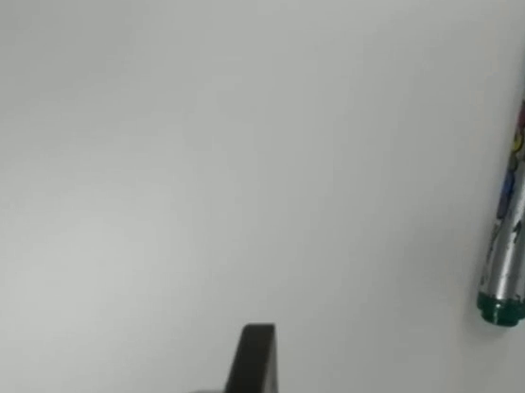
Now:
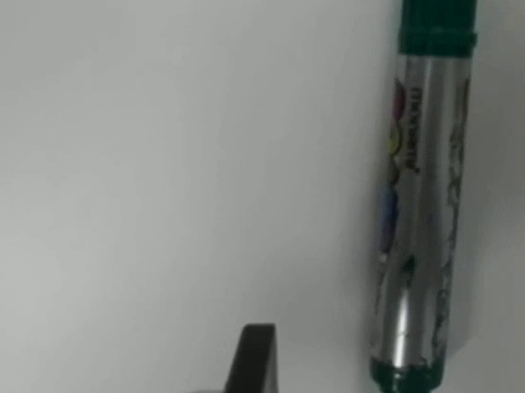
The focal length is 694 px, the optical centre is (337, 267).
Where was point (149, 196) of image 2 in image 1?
[339, 164]
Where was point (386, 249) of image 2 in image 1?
[501, 216]
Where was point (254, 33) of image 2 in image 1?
[429, 61]
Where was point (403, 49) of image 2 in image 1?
out of view
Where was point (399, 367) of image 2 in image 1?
[500, 299]
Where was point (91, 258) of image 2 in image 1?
[290, 204]
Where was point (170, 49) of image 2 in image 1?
[370, 67]
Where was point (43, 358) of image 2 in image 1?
[244, 272]
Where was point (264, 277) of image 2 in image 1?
[409, 229]
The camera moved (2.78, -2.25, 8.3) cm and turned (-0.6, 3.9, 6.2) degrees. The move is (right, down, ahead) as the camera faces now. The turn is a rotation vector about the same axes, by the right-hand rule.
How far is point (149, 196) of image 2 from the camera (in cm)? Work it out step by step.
Same point in image 1: (339, 164)
Lens distortion: small
Corrected for the turn = (339, 164) rotated by (0.6, -3.9, -6.2) degrees = (280, 159)
Parallax in x = 280 - 149 = 131 px
Pixels from centre = 280 - 337 = -57 px
Depth = (focal length * move right - pixels from centre * move ahead) / parallax = (694 * 2.78 - (-57) * 8.3) / 131 = (1929.32 - (-473.1)) / 131 = 2402.42 / 131 = 18.3 cm
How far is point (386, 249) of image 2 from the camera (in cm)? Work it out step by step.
Same point in image 1: (501, 216)
Lens distortion: small
Corrected for the turn = (501, 216) rotated by (0.6, -3.9, -6.2) degrees = (445, 195)
Parallax in x = 445 - 386 = 59 px
Pixels from centre = 445 - 337 = 108 px
Depth = (focal length * move right - pixels from centre * move ahead) / parallax = (694 * 2.78 - 108 * 8.3) / 59 = (1929.32 - 896.4) / 59 = 1032.92 / 59 = 17.5 cm
